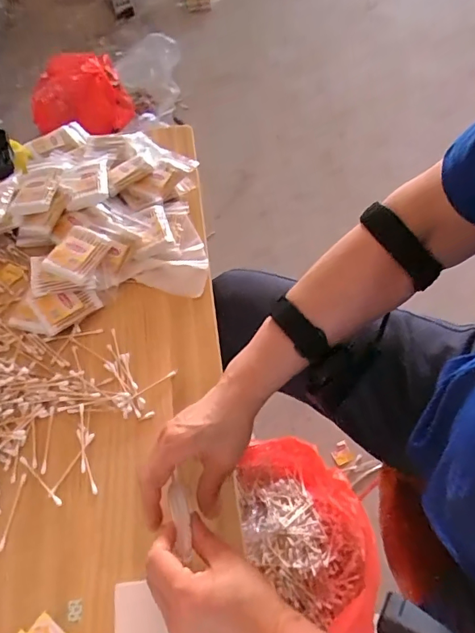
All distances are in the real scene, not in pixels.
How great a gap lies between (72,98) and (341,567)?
1.417 m

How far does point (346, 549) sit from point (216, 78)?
5.292 feet

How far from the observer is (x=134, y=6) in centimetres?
177.3

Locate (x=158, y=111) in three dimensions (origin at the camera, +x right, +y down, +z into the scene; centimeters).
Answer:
(-27.6, -71.4, 157.4)

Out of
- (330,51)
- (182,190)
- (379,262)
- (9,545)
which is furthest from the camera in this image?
(330,51)

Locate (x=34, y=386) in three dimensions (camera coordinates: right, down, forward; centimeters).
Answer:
(-24.2, 8.3, 53.8)

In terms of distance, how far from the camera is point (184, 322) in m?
0.600

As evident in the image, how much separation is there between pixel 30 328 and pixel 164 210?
24.6 centimetres

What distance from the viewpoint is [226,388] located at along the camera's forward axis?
1.380 ft

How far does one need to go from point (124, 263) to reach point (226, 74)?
4.612 ft

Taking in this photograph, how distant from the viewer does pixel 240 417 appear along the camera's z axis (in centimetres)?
40.7

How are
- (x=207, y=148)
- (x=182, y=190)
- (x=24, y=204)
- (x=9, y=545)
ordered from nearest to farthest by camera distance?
(x=9, y=545), (x=24, y=204), (x=182, y=190), (x=207, y=148)

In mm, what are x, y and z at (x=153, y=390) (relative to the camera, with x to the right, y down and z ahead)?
(-100, 87, 534)

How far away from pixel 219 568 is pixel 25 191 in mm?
530

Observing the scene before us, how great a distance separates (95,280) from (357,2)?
1.857 meters

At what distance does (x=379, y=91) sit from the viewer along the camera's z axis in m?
1.671

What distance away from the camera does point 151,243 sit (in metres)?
0.618

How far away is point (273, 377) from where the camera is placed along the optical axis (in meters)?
0.414

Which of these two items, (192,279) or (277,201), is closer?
(192,279)

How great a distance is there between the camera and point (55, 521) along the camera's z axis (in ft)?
1.565

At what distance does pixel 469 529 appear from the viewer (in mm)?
381

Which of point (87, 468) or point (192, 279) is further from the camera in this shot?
point (192, 279)
